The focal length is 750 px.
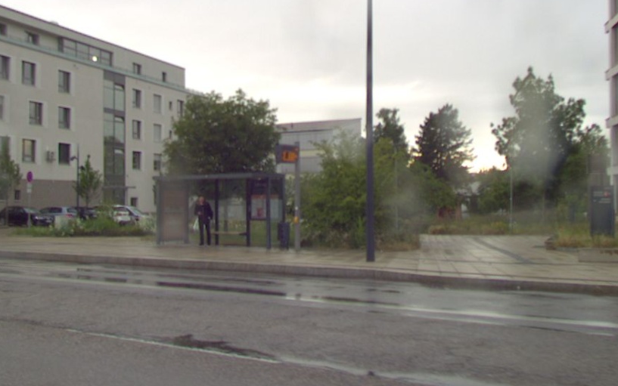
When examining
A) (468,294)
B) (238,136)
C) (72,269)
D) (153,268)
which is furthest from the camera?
(238,136)

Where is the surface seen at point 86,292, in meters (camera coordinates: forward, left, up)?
(12.27, 3.69, -1.61)

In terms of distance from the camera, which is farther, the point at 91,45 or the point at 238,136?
the point at 91,45

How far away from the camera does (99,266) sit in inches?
668

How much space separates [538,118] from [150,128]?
147ft

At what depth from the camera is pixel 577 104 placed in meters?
42.8

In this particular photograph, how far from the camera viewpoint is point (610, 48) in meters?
52.7

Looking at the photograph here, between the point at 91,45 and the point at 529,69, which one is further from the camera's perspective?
the point at 91,45

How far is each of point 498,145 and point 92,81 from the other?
38275 mm

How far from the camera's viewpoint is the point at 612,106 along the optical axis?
5266 centimetres

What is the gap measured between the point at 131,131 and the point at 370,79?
58.9m

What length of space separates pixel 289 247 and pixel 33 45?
1763 inches

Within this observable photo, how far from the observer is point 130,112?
7268cm

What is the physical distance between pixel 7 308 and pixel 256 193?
1594 cm

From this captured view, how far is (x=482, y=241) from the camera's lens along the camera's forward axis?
43442 mm

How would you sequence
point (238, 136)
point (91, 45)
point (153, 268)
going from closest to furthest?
point (153, 268), point (238, 136), point (91, 45)

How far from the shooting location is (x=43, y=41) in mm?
63126

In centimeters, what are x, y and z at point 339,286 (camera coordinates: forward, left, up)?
(1355, -52, -162)

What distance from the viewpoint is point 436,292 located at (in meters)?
12.5

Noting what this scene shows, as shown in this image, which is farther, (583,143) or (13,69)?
(13,69)

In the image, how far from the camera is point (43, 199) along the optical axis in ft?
196

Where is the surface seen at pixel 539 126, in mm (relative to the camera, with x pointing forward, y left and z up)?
(42848, -12655, 3585)

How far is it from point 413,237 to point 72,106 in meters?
43.8
